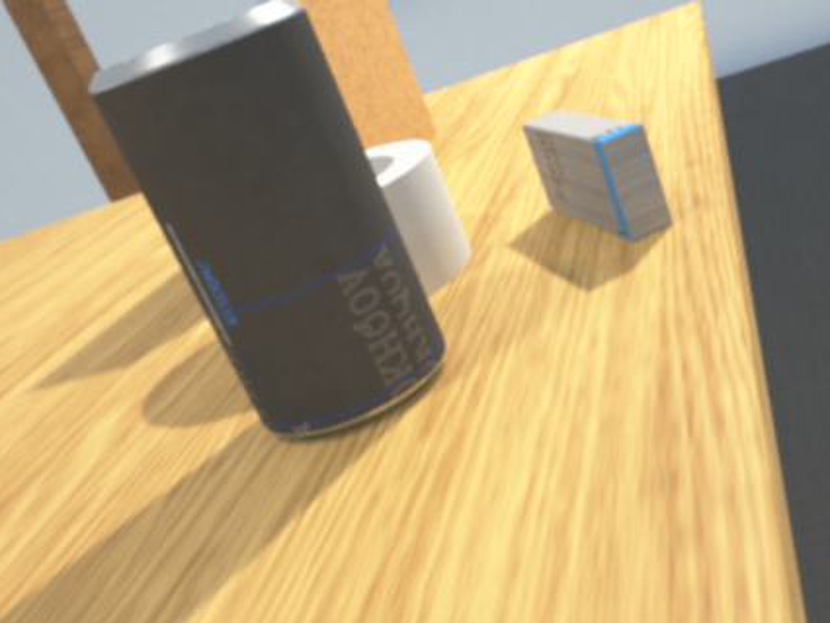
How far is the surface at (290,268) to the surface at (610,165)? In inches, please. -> 5.1
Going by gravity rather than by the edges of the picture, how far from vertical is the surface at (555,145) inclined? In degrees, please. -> 0
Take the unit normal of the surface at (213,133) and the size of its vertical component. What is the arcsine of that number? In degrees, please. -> 0
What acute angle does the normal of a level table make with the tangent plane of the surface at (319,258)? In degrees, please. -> 0
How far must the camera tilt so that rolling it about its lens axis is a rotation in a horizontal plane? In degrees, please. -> 71
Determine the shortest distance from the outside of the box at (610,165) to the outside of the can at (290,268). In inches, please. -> 3.2
